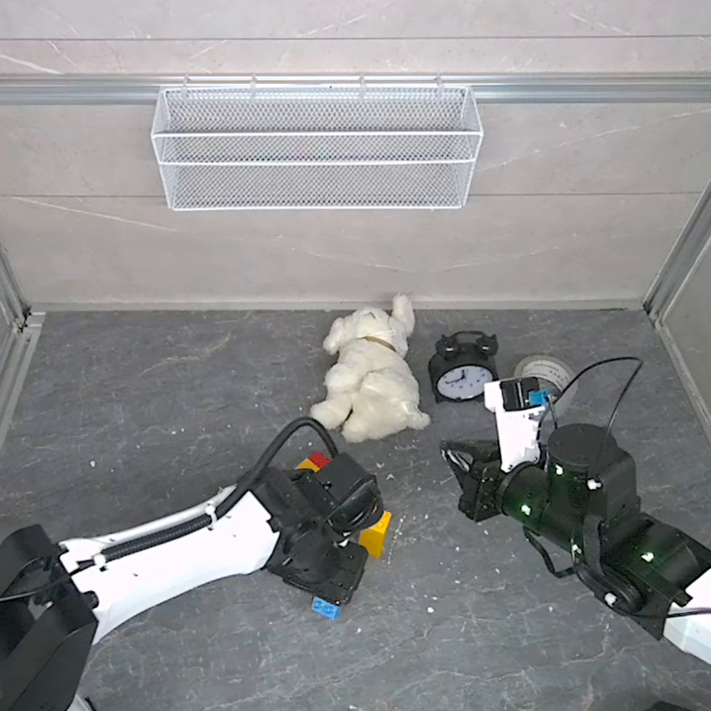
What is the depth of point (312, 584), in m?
0.741
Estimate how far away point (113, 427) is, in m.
1.073
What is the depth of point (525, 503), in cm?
65.0
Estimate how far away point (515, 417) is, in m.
0.670
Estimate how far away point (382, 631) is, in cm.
86.6
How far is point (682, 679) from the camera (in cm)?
82.9
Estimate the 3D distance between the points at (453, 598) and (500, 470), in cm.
29.7
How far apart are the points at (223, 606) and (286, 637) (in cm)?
9.4
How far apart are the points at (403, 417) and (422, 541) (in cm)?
18.0
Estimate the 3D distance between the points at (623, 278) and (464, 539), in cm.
61.4
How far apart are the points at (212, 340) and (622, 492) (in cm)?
77.2
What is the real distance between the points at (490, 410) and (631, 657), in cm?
42.1
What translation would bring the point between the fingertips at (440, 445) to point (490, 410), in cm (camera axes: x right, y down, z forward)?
3.5, -4.5, -7.9
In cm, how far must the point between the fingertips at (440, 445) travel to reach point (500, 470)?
10.5
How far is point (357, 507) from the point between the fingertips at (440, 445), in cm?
14.7
